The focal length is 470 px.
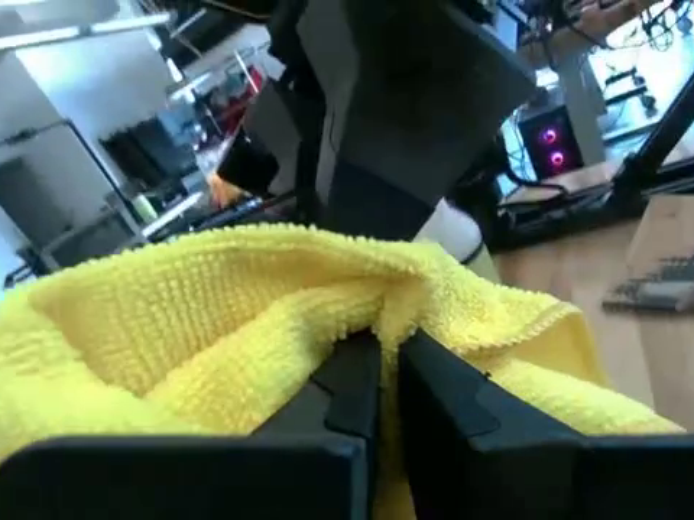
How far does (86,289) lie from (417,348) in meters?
0.061

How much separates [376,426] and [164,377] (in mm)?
43

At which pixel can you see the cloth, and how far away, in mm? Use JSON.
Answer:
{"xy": [195, 309], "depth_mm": 89}

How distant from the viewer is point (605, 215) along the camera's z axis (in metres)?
0.515

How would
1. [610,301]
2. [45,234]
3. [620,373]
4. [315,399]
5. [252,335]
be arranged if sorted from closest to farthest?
[315,399] < [252,335] < [620,373] < [610,301] < [45,234]

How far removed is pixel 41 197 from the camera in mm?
3424

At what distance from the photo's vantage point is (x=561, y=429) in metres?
0.060

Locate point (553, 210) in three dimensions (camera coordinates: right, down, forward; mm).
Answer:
(240, -58, 546)

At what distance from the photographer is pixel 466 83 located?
0.389 feet

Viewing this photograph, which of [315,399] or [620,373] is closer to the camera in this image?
[315,399]

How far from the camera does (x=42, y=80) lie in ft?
12.343

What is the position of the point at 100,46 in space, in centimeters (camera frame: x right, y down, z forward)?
(-214.7, -185.5, 403.2)

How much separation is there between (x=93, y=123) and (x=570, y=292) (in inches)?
173.20

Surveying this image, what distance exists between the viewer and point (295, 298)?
0.093 meters

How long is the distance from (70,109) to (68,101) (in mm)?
62

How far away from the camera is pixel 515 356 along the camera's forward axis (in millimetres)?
105

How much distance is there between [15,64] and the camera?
377.1 cm

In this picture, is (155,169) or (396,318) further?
(155,169)
